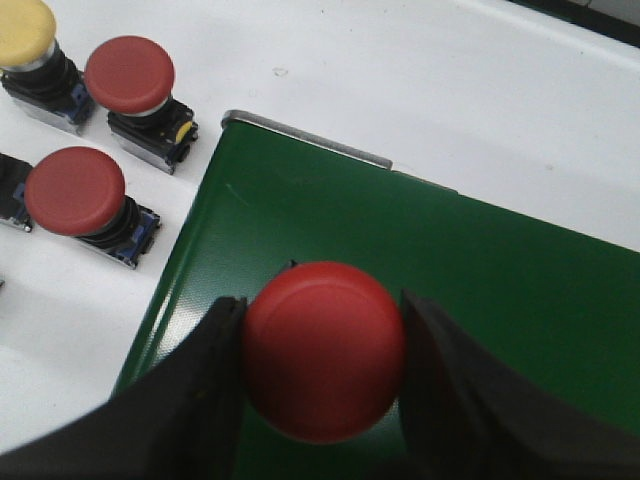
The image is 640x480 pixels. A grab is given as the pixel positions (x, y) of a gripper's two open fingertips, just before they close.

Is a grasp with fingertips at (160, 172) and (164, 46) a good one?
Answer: Yes

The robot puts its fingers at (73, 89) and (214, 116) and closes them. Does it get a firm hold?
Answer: Yes

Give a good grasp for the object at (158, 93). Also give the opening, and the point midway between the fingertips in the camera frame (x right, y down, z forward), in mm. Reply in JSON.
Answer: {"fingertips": [[81, 127], [202, 86]], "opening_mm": 61, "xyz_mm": [-88, -55, 245]}

